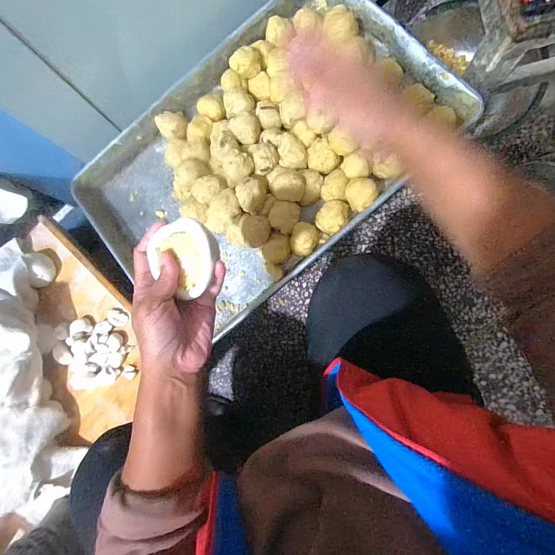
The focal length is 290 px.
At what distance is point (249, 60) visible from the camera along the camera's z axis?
49.4 centimetres

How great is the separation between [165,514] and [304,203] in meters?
0.418

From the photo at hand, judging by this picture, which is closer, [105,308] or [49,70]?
[49,70]

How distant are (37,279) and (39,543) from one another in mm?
406

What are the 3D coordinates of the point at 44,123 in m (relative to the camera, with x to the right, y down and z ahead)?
(-0.379, -0.250, 0.478)

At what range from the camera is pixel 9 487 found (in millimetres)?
457

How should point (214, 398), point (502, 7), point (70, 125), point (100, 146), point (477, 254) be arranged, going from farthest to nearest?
point (214, 398) → point (100, 146) → point (70, 125) → point (502, 7) → point (477, 254)

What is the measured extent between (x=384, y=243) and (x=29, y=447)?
796mm

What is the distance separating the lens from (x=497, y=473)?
0.149m

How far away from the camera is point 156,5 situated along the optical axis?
1.472ft

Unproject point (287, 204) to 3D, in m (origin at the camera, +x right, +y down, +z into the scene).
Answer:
(0.016, -0.115, 0.465)

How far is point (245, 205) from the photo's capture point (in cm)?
47.0

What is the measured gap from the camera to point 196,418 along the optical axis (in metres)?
0.293

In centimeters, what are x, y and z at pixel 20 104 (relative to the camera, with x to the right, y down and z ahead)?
(-38.2, -25.7, 43.7)

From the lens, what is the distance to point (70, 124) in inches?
19.84

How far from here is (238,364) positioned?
751 mm

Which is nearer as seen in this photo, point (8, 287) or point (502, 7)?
point (502, 7)

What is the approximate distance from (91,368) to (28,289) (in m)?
0.186

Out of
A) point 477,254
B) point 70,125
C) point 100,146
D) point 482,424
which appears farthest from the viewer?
point 100,146

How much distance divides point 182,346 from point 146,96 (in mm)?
497

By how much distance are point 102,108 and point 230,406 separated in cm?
68.2

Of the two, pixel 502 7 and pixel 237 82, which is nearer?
pixel 502 7

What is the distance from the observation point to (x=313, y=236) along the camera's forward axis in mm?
461
